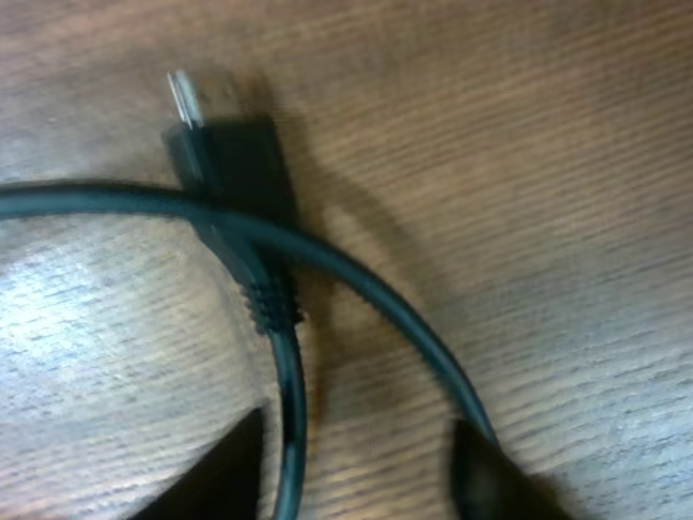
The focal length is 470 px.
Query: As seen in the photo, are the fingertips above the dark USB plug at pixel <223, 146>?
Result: No.
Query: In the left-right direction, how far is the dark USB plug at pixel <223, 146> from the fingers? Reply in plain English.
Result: I need to move sideways to line up with the dark USB plug at pixel <223, 146>, and the move is 1.1 in to the left.
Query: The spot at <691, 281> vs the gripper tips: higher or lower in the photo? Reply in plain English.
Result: In the photo, the spot at <691, 281> appears higher than the gripper tips.
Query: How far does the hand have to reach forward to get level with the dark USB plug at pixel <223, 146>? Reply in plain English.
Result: Depth-wise, along the approach, the dark USB plug at pixel <223, 146> lies in front of the fingers by 1.0 in.
